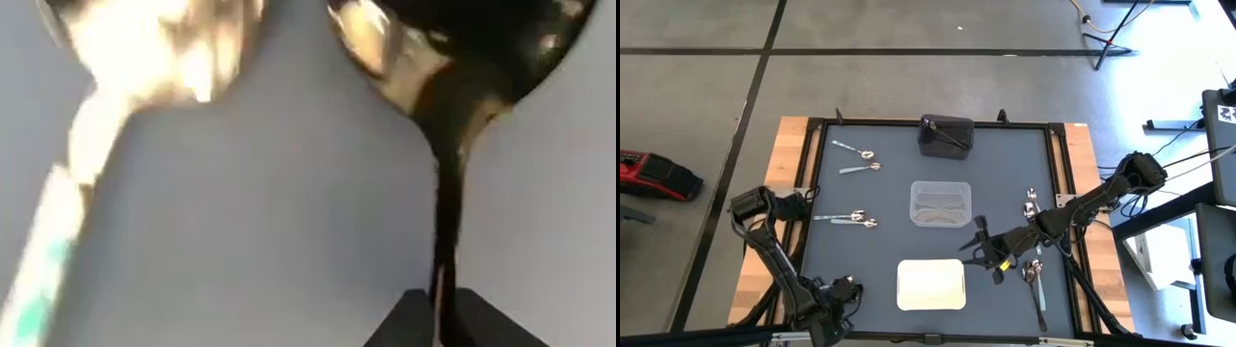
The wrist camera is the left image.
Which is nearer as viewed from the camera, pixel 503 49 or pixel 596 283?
pixel 503 49

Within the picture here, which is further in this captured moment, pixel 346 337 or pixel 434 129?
pixel 346 337

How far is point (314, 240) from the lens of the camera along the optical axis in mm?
108

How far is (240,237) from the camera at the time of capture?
11.0 centimetres

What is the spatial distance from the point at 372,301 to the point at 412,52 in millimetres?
52

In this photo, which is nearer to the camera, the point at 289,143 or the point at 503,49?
the point at 503,49

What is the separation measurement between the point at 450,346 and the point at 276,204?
43mm

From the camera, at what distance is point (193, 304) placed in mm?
115

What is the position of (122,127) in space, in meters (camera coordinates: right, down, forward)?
(-0.033, -0.008, 0.104)

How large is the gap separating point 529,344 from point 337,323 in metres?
0.048

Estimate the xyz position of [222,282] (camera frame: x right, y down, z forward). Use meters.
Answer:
(-0.017, 0.023, 0.113)

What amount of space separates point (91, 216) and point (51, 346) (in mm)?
32

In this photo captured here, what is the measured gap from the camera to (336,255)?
0.109m

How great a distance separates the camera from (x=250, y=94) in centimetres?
10.2

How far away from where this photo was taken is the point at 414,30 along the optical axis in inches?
3.34

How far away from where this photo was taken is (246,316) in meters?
0.114

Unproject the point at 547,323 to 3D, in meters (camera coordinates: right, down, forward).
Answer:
(0.052, 0.033, 0.108)

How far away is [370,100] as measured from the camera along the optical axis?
0.326 feet

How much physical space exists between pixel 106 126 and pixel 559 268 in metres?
0.093

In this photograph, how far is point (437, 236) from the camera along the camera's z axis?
10.1cm

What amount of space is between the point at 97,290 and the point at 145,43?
0.053m
